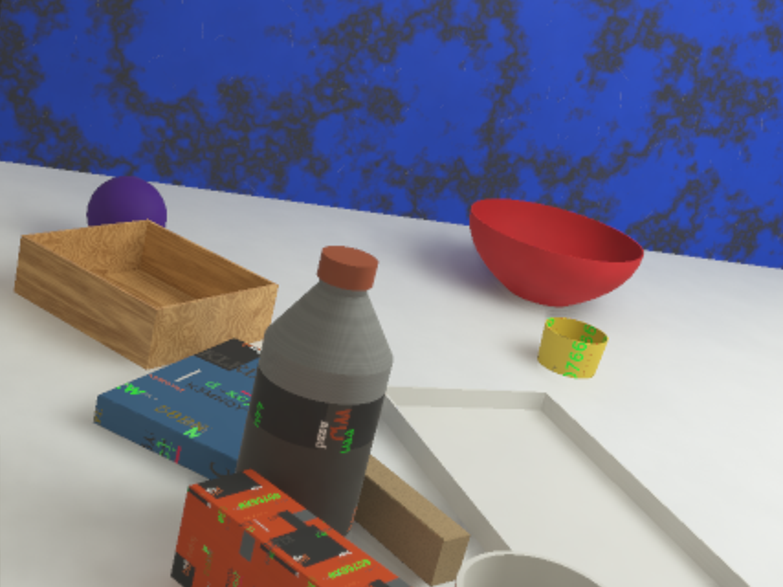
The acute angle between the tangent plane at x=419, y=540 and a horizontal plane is 90 deg.
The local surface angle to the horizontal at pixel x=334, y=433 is 90 deg.
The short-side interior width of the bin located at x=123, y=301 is 4.7 inches.
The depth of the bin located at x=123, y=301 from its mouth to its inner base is 1.7 inches.
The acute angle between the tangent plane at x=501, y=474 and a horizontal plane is 0 deg.
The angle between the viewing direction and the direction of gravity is 71 deg.
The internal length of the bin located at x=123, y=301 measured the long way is 5.5 inches.
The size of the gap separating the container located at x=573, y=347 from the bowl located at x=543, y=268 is 2.9 inches.
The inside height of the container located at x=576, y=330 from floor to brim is 1.0 inches.
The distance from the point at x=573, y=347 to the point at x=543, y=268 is 5.1 inches.
